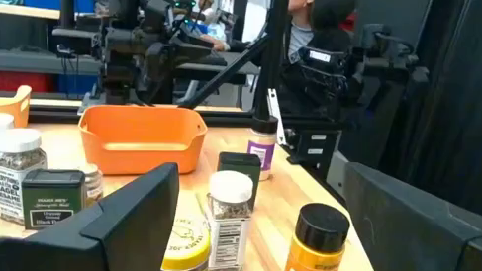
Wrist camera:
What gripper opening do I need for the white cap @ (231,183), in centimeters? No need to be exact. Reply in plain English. The estimated width of the white cap @ (231,183) is 4 centimeters.
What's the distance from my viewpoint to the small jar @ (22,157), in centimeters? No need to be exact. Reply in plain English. Measured from the camera, the small jar @ (22,157) is 37 centimeters away.
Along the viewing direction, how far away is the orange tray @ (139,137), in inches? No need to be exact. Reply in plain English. The orange tray @ (139,137) appears at a camera distance of 25 inches.
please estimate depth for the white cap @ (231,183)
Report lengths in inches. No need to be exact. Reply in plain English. In camera coordinates, the white cap @ (231,183) has a depth of 13 inches.
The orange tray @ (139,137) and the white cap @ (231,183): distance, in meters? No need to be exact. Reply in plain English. The actual distance between the orange tray @ (139,137) and the white cap @ (231,183) is close to 0.37 meters.
